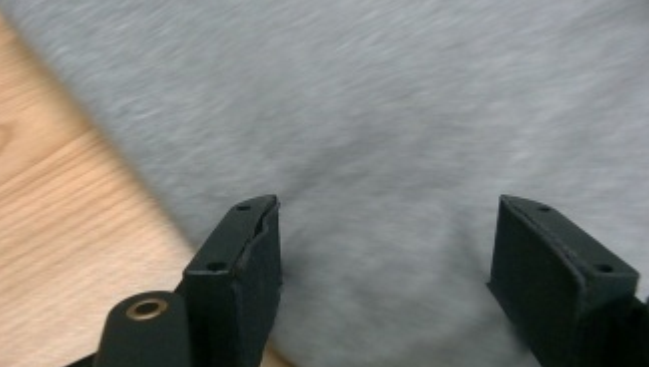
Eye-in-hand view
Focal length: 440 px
> distance the point at (x=477, y=249) and the grey cloth at pixel (x=371, y=95)
Answer in centimetres. Reply in plain English.
From the point at (x=477, y=249) to the grey cloth at pixel (x=371, y=95) it is 5.2 cm.
> distance the point at (x=43, y=285) and the point at (x=45, y=215)
Answer in centimetres. Reply in plain English.
From the point at (x=43, y=285) to the point at (x=45, y=215) it is 2.0 cm.
> distance the point at (x=429, y=307) and the point at (x=599, y=279)
Answer in centimetres. Reply in plain English.
From the point at (x=429, y=307) to the point at (x=599, y=279) it is 3.6 cm.
